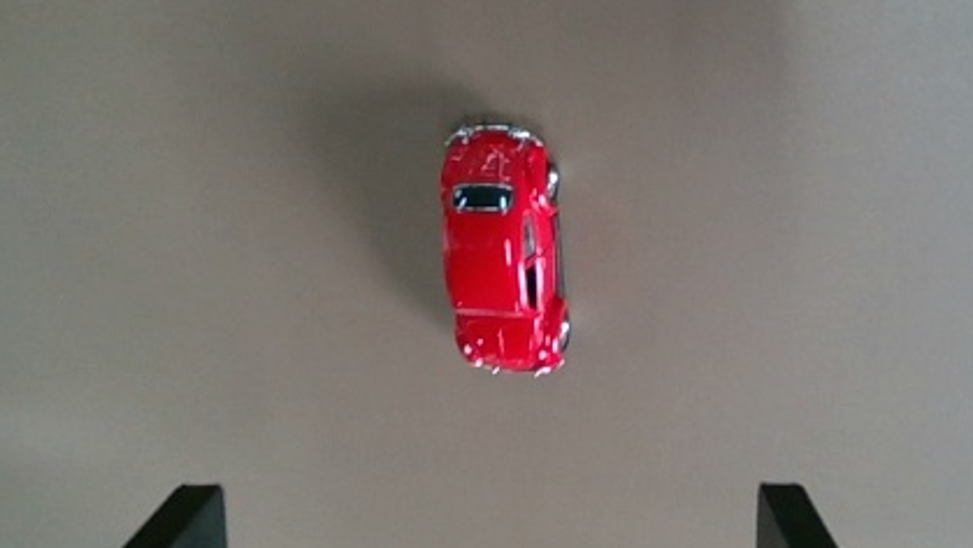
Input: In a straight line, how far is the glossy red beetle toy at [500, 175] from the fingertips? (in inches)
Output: The gap between the jaw tips and the glossy red beetle toy is about 7.7 inches.
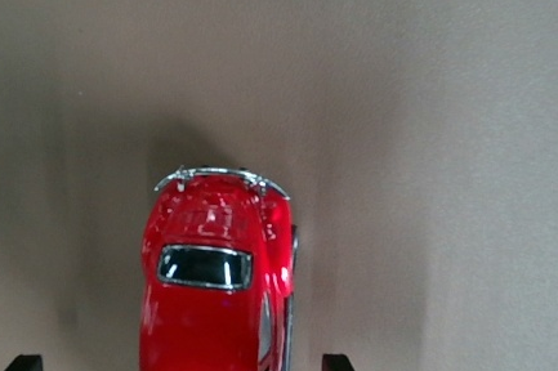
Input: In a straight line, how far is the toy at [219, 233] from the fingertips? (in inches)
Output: The gap between the jaw tips and the toy at [219, 233] is about 2.3 inches.
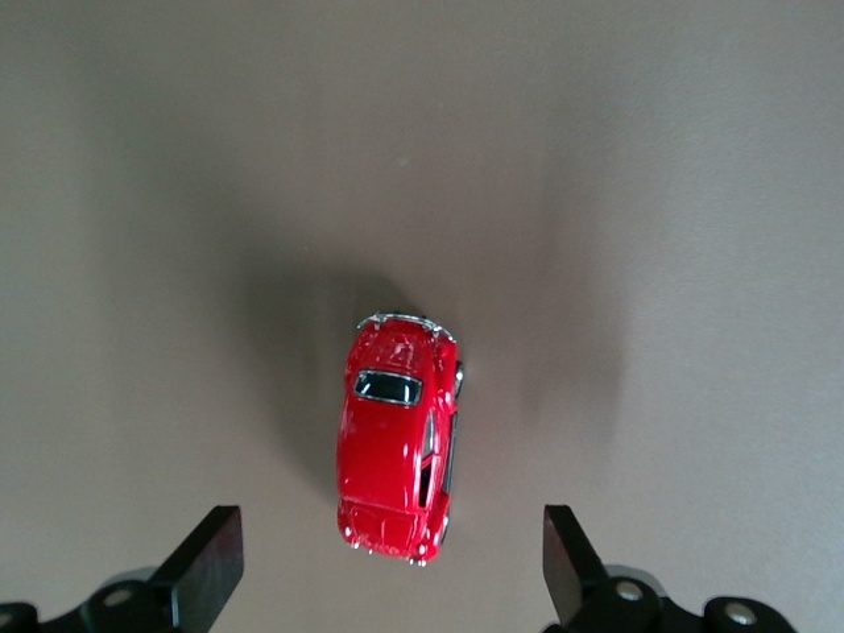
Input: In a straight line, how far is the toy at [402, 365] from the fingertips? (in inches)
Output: The gap between the jaw tips and the toy at [402, 365] is about 2.1 inches.
